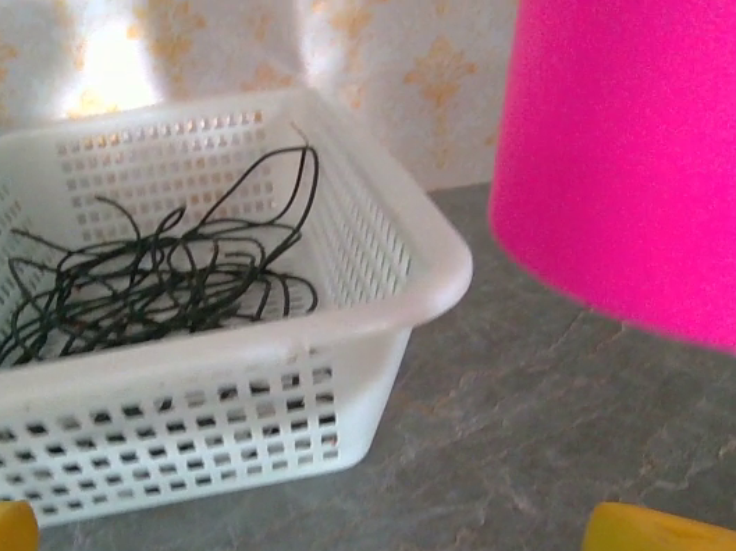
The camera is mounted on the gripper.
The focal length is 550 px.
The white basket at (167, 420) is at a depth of 7.2 in.
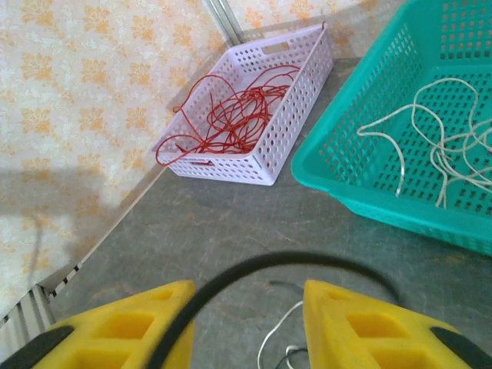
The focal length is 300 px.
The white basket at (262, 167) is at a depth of 17.1 in.
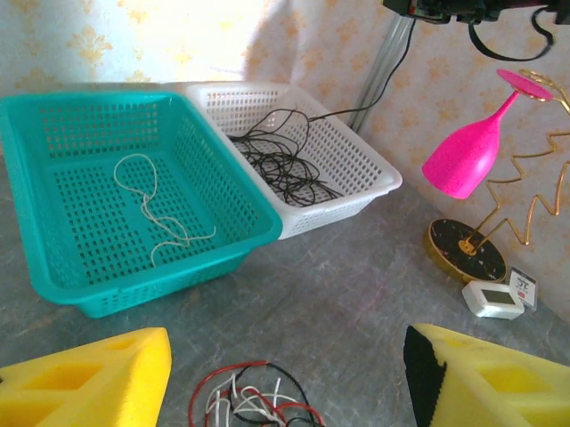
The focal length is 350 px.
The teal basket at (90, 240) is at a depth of 18.0 in.
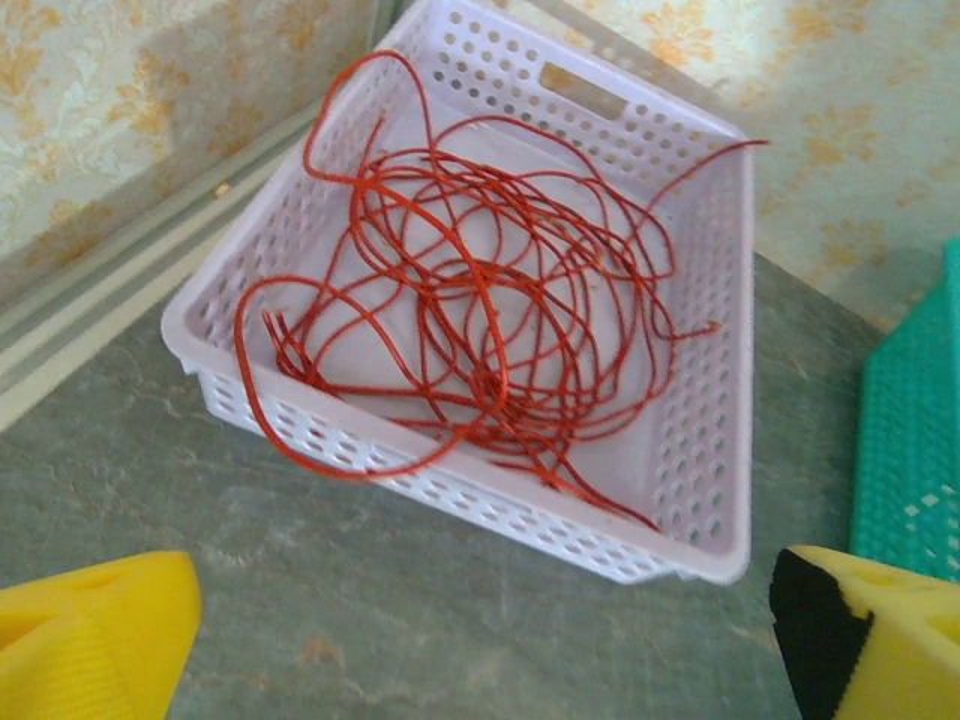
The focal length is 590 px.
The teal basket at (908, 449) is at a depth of 13.6 in.
